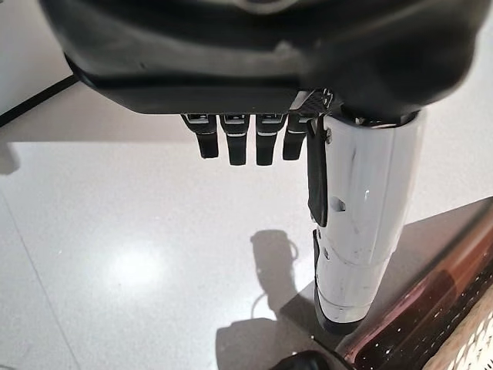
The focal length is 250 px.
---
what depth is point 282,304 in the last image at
52.1 centimeters
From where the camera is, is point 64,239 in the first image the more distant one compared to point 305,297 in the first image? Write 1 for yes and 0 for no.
1
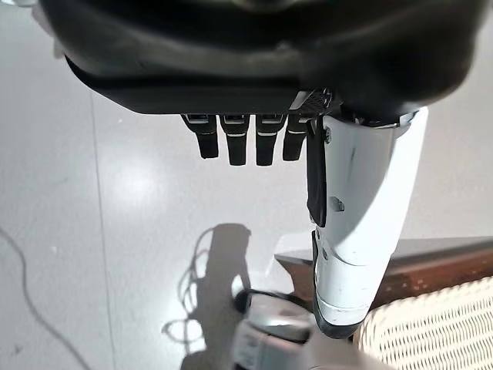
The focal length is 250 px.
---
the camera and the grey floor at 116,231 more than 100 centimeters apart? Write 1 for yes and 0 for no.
0
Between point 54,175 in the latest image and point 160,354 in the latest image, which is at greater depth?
Point 54,175 in the latest image
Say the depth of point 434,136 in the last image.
74.1 centimeters
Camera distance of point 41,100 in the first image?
80.9 centimeters
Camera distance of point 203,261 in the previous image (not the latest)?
57.2 centimeters
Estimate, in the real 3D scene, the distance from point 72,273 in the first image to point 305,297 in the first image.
53.6 centimeters
